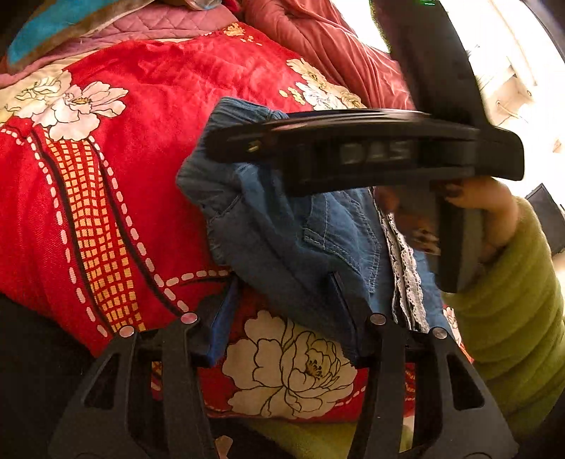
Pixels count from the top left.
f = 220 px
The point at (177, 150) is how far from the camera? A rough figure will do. 136 mm
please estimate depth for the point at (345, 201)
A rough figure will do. 206 mm
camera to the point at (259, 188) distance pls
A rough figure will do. 101 mm
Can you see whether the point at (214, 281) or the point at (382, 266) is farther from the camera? the point at (382, 266)
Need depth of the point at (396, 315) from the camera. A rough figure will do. 151 mm
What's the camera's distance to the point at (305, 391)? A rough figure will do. 106 mm
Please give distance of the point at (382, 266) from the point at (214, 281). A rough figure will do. 150 mm
